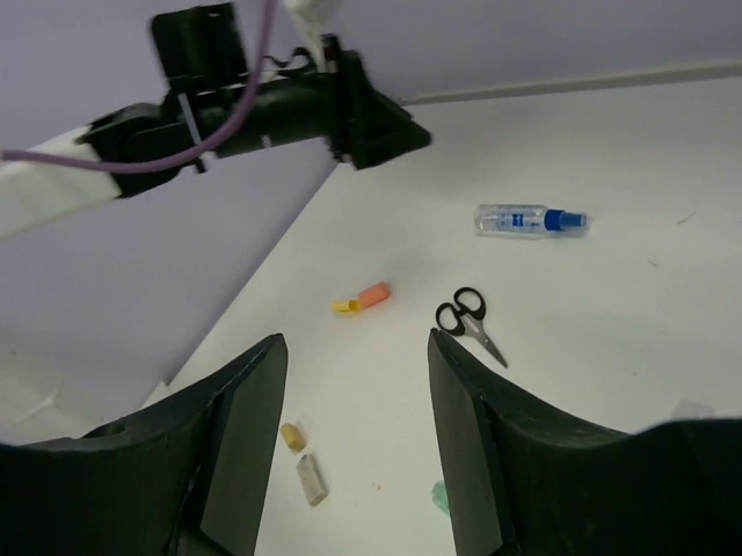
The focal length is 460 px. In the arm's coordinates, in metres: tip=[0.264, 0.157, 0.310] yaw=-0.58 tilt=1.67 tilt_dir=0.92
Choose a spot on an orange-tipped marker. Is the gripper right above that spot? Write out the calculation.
Orange-tipped marker: pixel (375, 294)
Where the gripper would land: below the picture
Offset right in the picture ≈ -0.165 m
Offset up in the picture ≈ 0.327 m
Picture right, in the arm's axes = (cos(yaw), sin(yaw)) = (cos(-0.58), sin(-0.58)) = (0.836, -0.548)
Picture up, in the arm's axes = (-sin(yaw), cos(yaw)) = (0.548, 0.836)
Move = offset right × picture right + offset up × picture up = -0.165 × (0.836, -0.548) + 0.327 × (0.548, 0.836) = (0.041, 0.364) m
Goal = tip + move = (0.264, 0.157) + (0.041, 0.364) = (0.305, 0.521) m
Length of the move = √(0.041² + 0.364²) = 0.366 m
Lined up (within 0.02 m)? 0.366 ≥ 0.02, so no
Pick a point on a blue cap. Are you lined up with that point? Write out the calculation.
Blue cap: pixel (558, 220)
Where the gripper would land: below the picture
Offset right in the picture ≈ 0.071 m
Offset up in the picture ≈ 0.294 m
Picture right, in the arm's axes = (cos(yaw), sin(yaw)) = (cos(-0.58), sin(-0.58)) = (0.836, -0.548)
Picture up, in the arm's axes = (-sin(yaw), cos(yaw)) = (0.548, 0.836)
Move = offset right × picture right + offset up × picture up = 0.071 × (0.836, -0.548) + 0.294 × (0.548, 0.836) = (0.220, 0.207) m
Goal = tip + move = (0.264, 0.157) + (0.220, 0.207) = (0.484, 0.364) m
Length of the move = √(0.220² + 0.207²) = 0.302 m
Lined up (within 0.02 m)? 0.302 ≥ 0.02, so no
